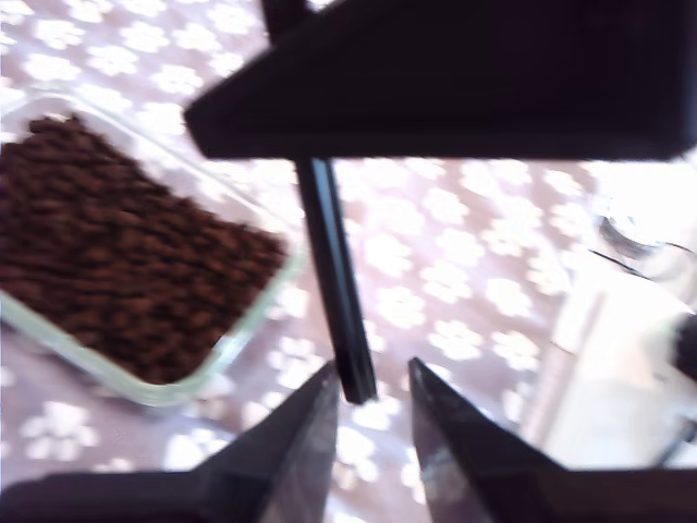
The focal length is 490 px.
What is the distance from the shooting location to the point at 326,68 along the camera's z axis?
0.088m

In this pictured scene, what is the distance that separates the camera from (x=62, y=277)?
249 mm

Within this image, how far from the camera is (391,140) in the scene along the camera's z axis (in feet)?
0.305

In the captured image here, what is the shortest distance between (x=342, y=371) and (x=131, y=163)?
0.742 ft

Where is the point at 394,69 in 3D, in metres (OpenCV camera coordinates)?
(0.007, -0.034, 0.085)

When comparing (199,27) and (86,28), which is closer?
(86,28)

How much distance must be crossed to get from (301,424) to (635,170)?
1.601 ft

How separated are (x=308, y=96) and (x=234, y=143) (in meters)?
0.019

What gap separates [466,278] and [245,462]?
0.297 metres

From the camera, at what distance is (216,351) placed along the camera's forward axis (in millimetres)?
222

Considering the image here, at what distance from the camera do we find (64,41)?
375mm

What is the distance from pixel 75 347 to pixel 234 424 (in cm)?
9.6

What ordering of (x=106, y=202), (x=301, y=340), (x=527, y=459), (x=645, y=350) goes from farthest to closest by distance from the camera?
(x=645, y=350) > (x=301, y=340) > (x=106, y=202) > (x=527, y=459)

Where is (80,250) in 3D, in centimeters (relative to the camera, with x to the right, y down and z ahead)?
(-14.3, -0.9, 25.6)

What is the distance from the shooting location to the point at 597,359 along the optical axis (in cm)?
35.6

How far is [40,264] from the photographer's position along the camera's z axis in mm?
248

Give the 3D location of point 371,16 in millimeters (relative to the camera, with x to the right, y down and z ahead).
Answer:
(3, -41, 82)

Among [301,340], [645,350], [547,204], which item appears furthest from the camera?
[547,204]

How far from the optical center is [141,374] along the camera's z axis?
0.781ft

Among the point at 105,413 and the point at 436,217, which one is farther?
the point at 436,217

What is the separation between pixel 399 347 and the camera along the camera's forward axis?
1.049 feet

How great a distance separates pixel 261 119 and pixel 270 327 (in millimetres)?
222

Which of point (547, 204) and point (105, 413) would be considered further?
point (547, 204)
